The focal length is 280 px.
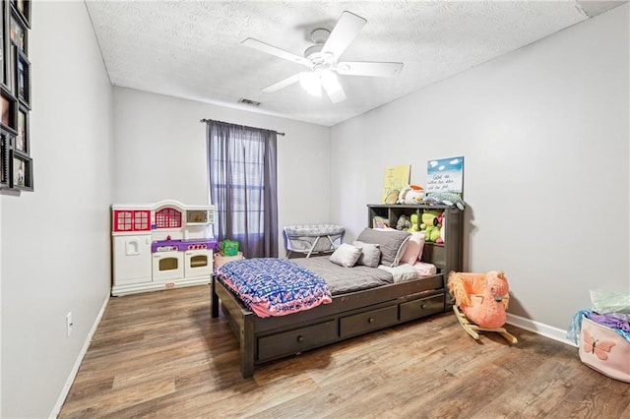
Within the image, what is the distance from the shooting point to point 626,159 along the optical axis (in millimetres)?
2082

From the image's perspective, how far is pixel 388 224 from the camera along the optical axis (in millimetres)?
3748

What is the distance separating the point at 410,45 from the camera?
2662 millimetres

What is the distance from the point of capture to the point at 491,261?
2.92 m

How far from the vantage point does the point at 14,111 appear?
1.07m

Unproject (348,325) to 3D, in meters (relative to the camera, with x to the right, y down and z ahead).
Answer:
(0.29, 0.98, 2.37)

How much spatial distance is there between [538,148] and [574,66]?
0.69 meters

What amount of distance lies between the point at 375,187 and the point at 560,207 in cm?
230

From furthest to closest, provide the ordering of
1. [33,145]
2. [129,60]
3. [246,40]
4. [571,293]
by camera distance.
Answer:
[129,60] > [571,293] > [246,40] > [33,145]

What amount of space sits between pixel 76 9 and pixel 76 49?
28 cm

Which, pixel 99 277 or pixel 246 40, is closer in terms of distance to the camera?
pixel 246 40

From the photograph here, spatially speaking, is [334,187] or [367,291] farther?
[334,187]

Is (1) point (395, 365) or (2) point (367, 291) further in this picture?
(2) point (367, 291)

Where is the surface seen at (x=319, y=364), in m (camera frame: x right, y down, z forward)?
(0.03, 1.14, 2.04)

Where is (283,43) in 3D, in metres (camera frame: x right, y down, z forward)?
(-0.29, -1.56, 2.62)

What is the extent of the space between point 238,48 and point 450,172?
8.77ft

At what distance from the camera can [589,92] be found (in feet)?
7.42

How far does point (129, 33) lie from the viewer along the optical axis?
255cm

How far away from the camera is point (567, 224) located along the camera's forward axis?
238 cm

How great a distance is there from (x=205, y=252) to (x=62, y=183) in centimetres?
252

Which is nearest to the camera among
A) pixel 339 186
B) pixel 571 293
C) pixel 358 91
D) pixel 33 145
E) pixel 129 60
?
pixel 33 145

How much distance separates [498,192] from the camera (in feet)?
9.35

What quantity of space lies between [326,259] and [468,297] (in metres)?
1.53
